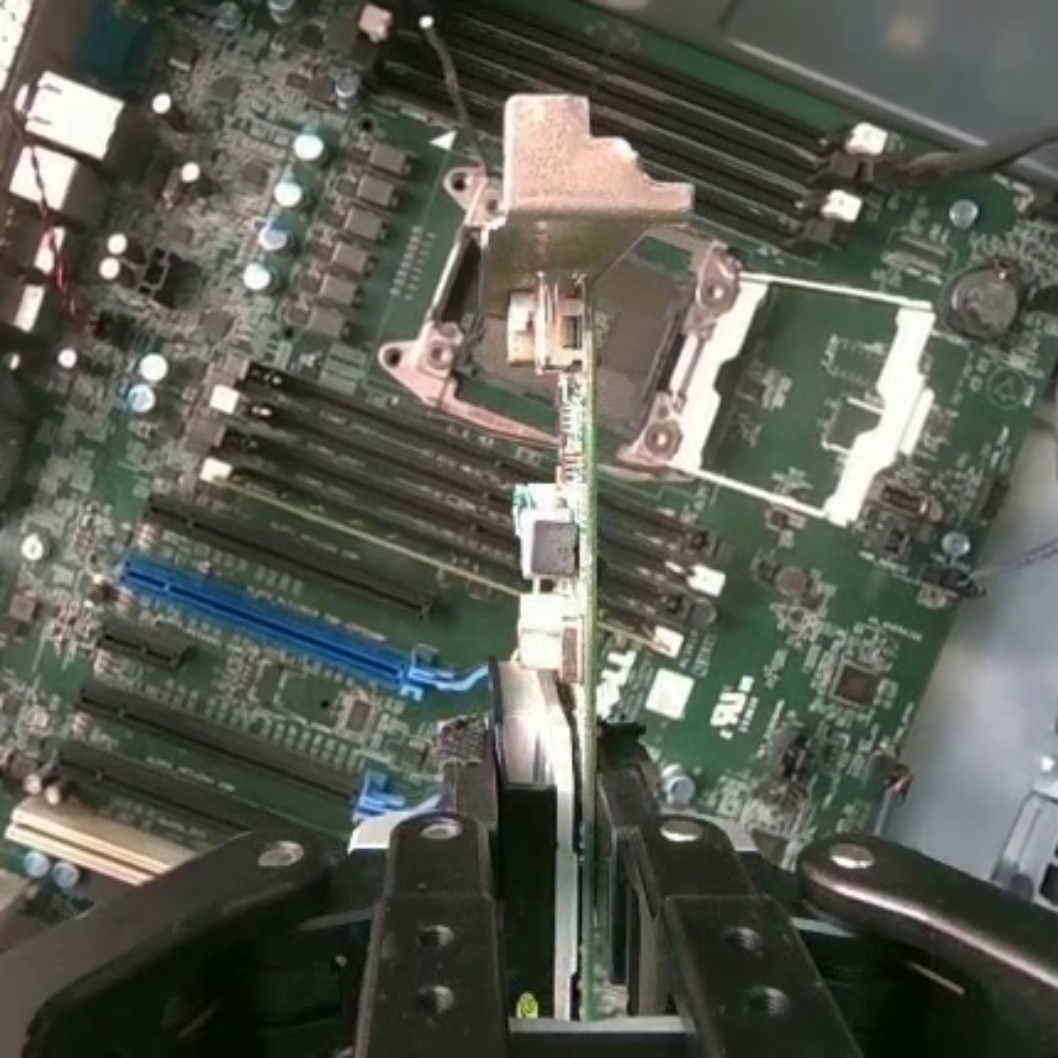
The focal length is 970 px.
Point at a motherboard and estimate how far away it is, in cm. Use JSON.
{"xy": [255, 578], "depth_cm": 29.5}
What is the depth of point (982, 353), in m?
0.30
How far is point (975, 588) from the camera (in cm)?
28.0
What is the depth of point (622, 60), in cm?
28.9
